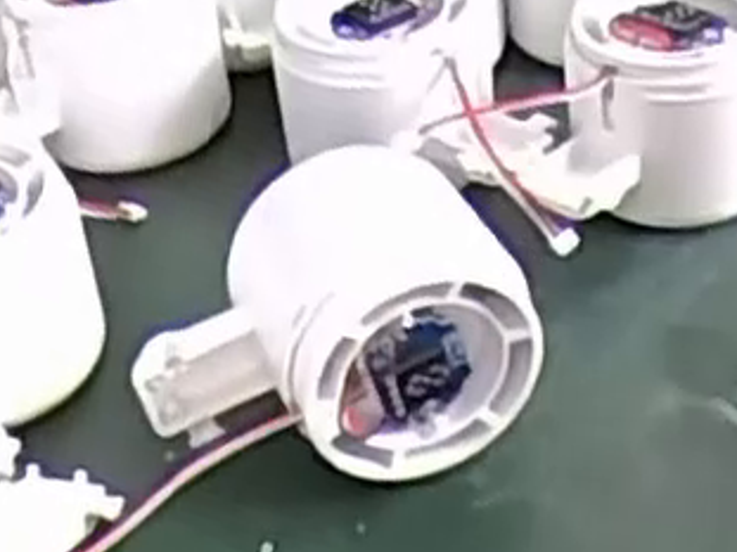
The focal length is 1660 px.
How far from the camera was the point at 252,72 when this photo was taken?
49.6 centimetres

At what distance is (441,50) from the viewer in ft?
1.417

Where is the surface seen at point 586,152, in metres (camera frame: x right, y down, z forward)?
(0.057, -0.032, 0.430)

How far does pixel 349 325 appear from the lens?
0.341 m

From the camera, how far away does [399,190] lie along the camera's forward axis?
37.9 centimetres

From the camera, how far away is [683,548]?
349 mm

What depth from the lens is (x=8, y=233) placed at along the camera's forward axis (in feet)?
1.249

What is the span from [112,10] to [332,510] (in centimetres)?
17.1

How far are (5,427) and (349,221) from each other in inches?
3.66

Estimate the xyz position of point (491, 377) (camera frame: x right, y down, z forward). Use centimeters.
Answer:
(2.7, 2.2, 36.5)

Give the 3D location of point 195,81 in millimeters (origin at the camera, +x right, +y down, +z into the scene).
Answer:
(-50, -56, 486)

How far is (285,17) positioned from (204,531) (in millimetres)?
147

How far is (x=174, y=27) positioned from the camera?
1.576 ft

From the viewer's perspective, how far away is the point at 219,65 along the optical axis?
49.1 cm

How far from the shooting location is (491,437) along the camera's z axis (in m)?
0.370

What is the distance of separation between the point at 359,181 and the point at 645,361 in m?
0.081

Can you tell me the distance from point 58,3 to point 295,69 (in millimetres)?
74
